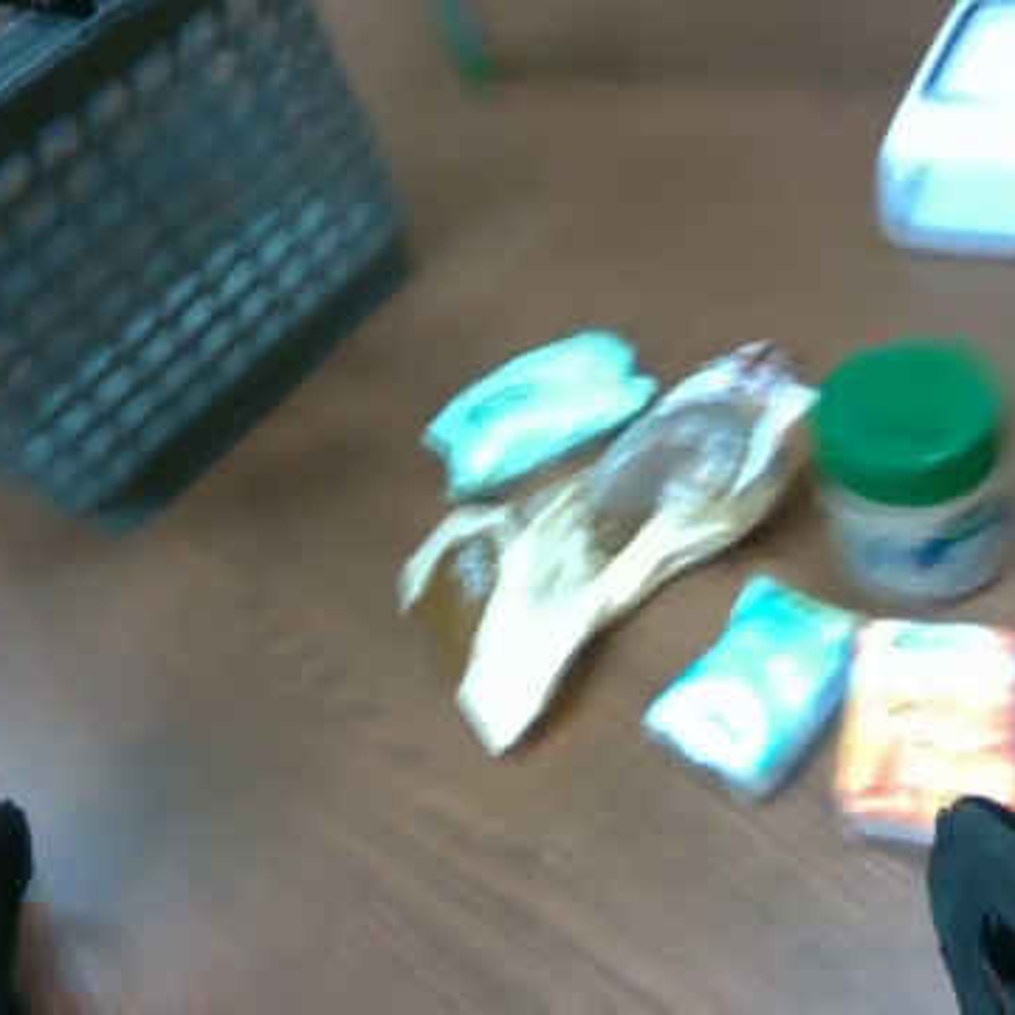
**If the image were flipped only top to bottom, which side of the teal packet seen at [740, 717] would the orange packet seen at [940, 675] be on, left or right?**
Right.

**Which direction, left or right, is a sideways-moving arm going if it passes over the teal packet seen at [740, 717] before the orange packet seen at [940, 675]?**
Right.

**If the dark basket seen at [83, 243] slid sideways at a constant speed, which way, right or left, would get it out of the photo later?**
Right.

